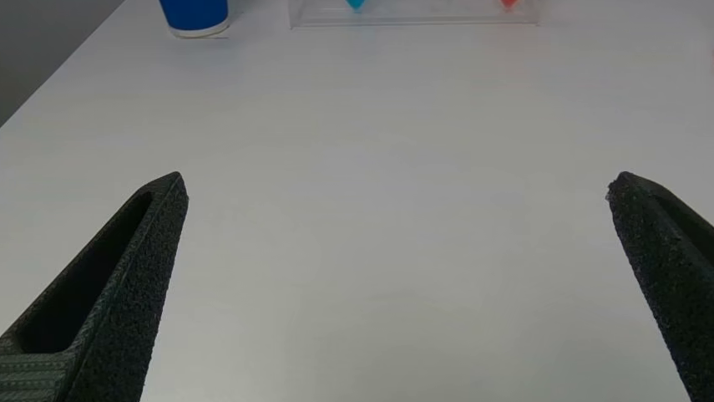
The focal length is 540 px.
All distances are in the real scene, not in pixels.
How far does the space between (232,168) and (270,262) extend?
3.57 inches

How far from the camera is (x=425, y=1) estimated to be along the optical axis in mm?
518

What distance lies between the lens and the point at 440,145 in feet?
1.194

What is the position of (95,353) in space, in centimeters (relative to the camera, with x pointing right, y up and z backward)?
(-3.7, -2.2, -7.6)

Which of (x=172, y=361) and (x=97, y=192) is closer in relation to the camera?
(x=172, y=361)

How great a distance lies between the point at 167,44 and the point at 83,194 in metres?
0.219

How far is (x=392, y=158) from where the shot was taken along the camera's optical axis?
355mm

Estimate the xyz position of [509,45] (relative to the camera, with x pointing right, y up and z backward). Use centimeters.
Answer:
(13.6, 13.8, -47.8)

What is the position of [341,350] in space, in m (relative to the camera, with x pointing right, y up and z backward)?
(-0.007, -0.068, -0.245)

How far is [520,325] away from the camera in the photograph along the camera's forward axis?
9.94 inches

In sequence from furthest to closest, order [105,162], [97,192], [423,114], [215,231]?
[423,114] > [105,162] > [97,192] > [215,231]

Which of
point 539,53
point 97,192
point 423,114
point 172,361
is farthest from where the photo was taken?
point 539,53

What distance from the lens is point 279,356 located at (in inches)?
9.59

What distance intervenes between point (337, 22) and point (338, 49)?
0.056 m

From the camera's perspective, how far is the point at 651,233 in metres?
0.105

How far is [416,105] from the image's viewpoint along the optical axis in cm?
40.5

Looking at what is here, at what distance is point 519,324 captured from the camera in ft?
0.828

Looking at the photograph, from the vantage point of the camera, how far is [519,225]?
0.303m

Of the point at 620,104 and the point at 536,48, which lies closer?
the point at 620,104

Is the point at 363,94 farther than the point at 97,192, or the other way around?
the point at 363,94

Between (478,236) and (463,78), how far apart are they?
182 mm

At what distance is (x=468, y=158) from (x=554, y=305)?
12.3 cm

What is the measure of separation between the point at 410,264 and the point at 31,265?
20.5 centimetres
